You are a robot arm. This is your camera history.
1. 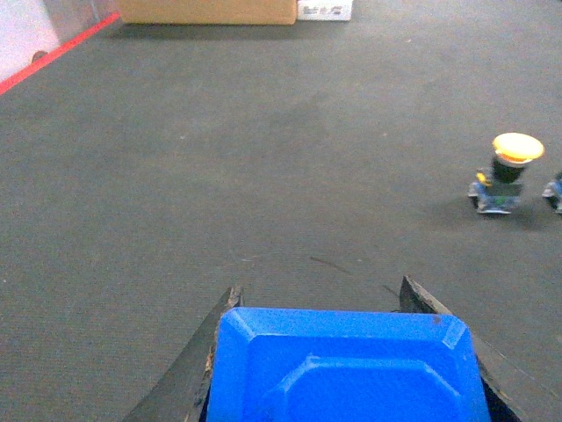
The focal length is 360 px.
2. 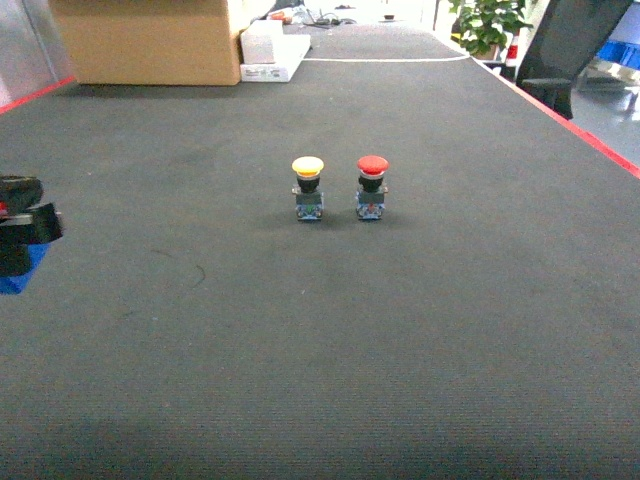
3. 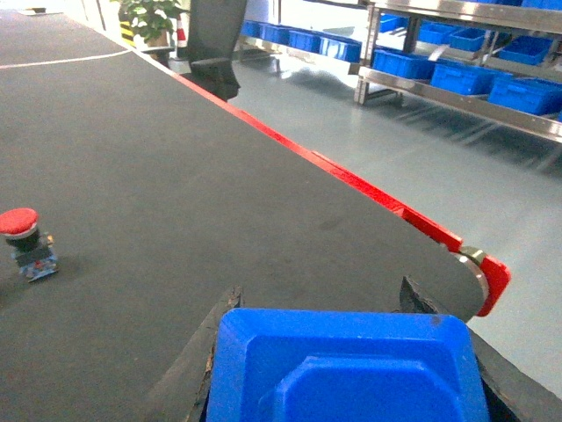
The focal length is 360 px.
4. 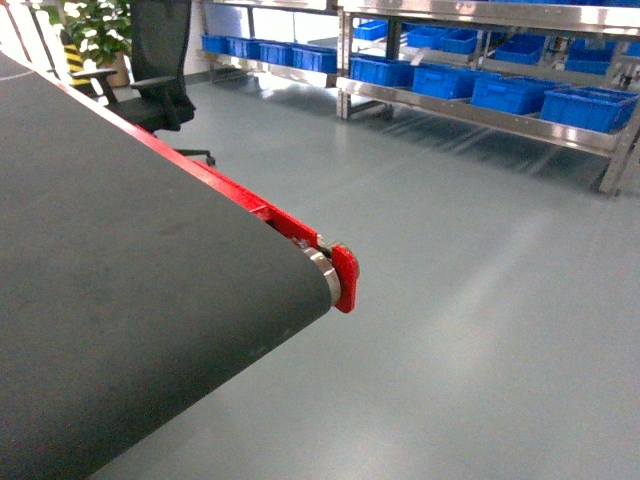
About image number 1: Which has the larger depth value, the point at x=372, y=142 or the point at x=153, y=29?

The point at x=153, y=29

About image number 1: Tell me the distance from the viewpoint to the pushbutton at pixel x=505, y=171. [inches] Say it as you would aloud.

Thirteen inches

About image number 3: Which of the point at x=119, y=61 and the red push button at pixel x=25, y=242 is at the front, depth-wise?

The red push button at pixel x=25, y=242

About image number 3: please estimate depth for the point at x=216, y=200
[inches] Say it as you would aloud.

Twenty-two inches

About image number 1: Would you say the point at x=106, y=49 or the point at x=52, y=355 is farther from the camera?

The point at x=106, y=49

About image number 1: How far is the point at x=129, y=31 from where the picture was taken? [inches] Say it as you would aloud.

Thirty-five inches

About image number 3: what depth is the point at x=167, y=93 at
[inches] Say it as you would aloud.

Thirty-seven inches

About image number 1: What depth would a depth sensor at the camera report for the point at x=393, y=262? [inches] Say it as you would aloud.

Thirteen inches

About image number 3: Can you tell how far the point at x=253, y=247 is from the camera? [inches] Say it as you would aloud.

Eighteen inches

